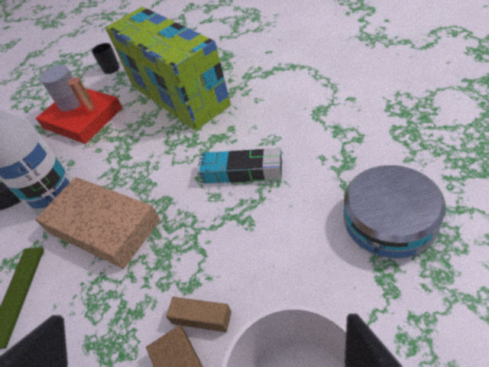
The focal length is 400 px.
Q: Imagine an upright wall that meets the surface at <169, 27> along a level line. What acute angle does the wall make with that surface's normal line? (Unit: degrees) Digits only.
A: 0
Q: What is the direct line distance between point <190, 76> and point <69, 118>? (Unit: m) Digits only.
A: 0.19
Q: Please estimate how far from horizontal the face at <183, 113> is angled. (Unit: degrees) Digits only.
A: 90
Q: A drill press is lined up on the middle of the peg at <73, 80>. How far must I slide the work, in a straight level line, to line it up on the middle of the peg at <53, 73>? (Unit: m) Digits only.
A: 0.04
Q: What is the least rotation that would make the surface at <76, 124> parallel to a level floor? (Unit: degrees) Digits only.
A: 0
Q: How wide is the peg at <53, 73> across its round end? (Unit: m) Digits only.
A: 0.04
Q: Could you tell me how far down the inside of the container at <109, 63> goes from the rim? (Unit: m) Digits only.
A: 0.03
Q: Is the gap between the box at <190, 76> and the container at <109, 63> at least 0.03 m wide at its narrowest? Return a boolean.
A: True
